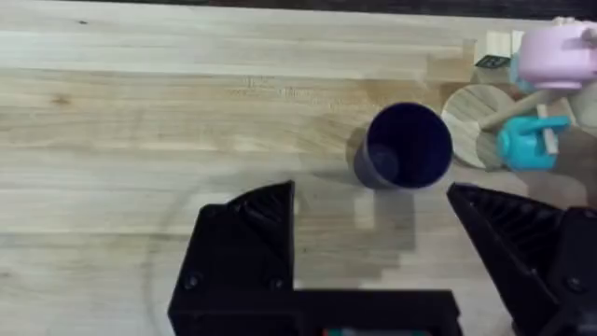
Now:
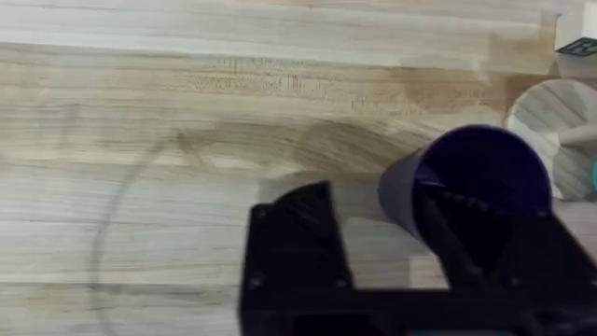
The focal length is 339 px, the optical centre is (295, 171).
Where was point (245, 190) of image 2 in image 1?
[258, 167]
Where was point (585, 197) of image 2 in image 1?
[501, 166]
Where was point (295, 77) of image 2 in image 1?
[290, 88]
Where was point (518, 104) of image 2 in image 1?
[448, 102]
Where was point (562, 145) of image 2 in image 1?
[482, 130]
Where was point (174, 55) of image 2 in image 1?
[207, 76]
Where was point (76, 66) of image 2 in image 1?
[140, 85]
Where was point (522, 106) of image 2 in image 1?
[452, 104]
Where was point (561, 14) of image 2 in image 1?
[476, 40]
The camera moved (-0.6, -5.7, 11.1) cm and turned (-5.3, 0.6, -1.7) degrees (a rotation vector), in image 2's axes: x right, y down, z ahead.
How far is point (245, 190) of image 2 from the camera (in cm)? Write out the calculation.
Match in image 1: (258, 167)
Lens distortion: small
Corrected for the turn = (258, 167) rotated by (5.3, -0.6, 1.7) degrees = (255, 134)
Disparity in y = 134 − 190 = -56 px
Pixels from centre = 134 − 171 = -37 px
Depth = (focal length × move down − pixels from centre × move ahead) ÷ disparity = (339 × (-5.7) − (-37) × 11.1) ÷ (-56) = (-1932.3 − (-410.7)) ÷ (-56) = -1521.6 ÷ (-56) = 27.2 cm
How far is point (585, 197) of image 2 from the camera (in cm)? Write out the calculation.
Match in image 1: (501, 166)
Lens distortion: small
Corrected for the turn = (501, 166) rotated by (5.3, -0.6, 1.7) degrees = (498, 141)
Disparity in x = 498 − 585 = -87 px
Pixels from centre = 498 − 295 = 203 px
Depth = (focal length × move right − pixels from centre × move ahead) ÷ disparity = (339 × (-0.6) − 203 × 11.1) ÷ (-87) = (-203.4 − 2253.3) ÷ (-87) = -2456.7 ÷ (-87) = 28.2 cm
